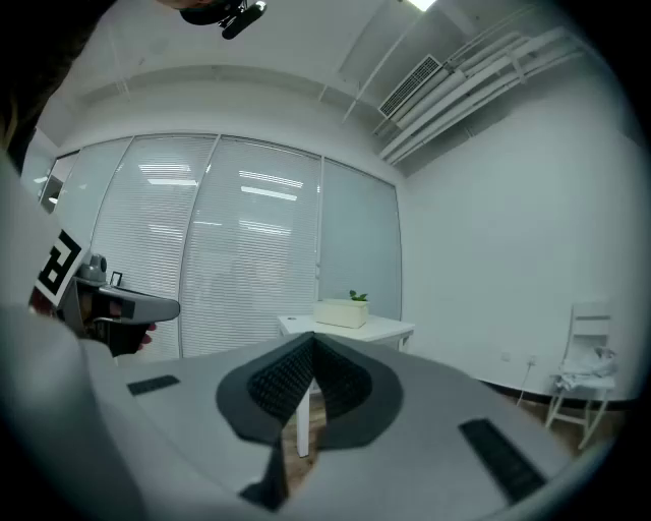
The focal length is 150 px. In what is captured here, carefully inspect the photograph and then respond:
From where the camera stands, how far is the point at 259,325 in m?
1.070

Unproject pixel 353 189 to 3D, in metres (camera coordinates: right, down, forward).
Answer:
(0.339, -0.771, 1.609)

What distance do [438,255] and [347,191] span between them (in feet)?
4.015

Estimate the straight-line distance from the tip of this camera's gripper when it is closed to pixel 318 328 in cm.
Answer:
83.2

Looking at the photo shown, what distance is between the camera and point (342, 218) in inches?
58.85

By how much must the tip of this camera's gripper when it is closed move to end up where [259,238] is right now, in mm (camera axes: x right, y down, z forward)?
(-490, -213, 1047)

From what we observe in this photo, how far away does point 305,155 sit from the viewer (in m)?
1.416

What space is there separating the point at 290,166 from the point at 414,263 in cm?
172.7

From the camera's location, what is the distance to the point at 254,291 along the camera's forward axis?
1092 mm

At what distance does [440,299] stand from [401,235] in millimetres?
894

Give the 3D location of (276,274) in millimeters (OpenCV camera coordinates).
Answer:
(-368, 120, 1174)

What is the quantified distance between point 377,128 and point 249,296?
2.670 metres

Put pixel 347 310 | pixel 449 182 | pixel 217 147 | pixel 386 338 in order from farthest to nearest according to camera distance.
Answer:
pixel 449 182 > pixel 217 147 > pixel 347 310 > pixel 386 338

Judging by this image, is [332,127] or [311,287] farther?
[332,127]

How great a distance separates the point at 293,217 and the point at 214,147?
101.0 centimetres

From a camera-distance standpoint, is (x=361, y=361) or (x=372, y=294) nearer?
(x=361, y=361)

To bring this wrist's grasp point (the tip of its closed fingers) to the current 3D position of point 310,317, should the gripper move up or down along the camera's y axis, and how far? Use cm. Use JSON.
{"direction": "down", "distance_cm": 39.0}

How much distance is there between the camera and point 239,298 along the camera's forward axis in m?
1.040

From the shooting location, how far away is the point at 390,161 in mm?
1891

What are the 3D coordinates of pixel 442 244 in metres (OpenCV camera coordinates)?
(1.305, -0.155, 1.421)

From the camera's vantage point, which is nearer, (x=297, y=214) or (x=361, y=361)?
(x=361, y=361)

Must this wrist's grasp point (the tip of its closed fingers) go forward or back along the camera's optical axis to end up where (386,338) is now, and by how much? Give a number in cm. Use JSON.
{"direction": "forward", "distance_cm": 65.0}

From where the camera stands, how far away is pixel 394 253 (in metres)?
1.728

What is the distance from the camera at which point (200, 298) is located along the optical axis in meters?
0.924

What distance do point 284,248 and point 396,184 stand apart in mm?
1793

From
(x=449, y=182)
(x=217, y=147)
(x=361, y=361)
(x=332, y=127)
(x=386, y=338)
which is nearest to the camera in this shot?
(x=361, y=361)

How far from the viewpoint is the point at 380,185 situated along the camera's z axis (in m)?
1.815
